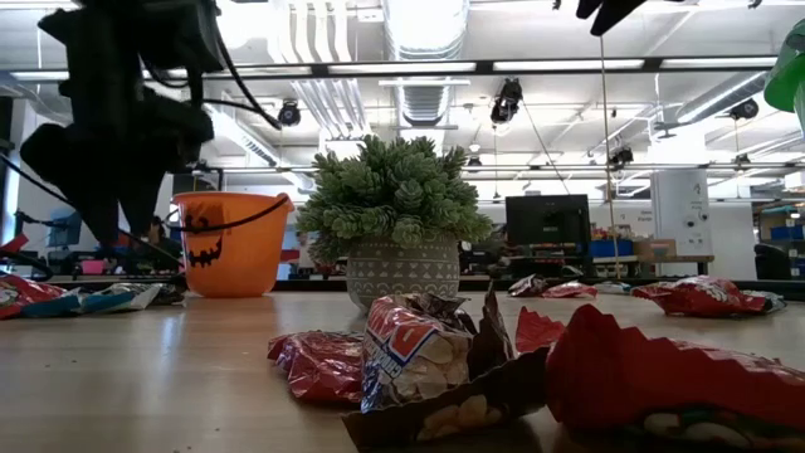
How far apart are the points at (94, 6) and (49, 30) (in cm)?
4.5
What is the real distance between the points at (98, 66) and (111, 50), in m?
0.022
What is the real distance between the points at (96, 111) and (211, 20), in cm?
13.6
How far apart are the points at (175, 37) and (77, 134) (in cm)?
11.9
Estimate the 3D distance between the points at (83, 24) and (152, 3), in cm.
6.1
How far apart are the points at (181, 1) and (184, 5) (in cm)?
0.6
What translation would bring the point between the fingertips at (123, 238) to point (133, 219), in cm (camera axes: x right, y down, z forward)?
1.9, -1.6, -1.5
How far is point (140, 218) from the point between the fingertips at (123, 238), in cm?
2.9
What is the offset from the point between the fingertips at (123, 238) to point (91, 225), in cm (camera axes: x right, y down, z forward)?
-2.9, -1.1, 0.0
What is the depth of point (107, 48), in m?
0.360
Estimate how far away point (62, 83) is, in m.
0.359
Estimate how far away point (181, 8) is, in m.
0.358
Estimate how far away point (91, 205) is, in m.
0.363
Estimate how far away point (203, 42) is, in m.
0.367
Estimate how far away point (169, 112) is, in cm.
32.1
